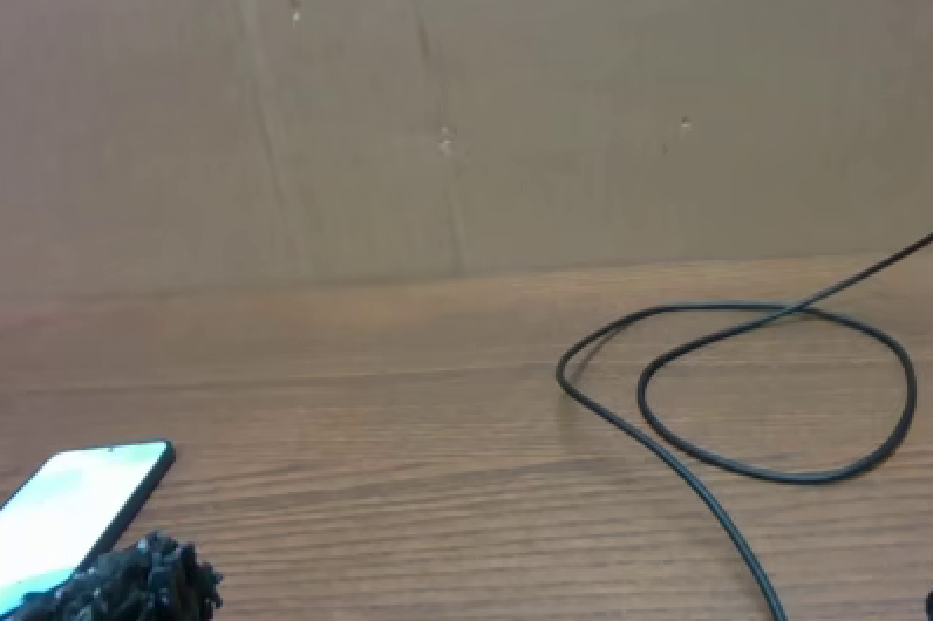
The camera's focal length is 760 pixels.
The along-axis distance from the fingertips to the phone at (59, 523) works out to 229 mm.
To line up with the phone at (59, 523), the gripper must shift left.
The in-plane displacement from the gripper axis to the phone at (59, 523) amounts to 269 mm left and 194 mm down.
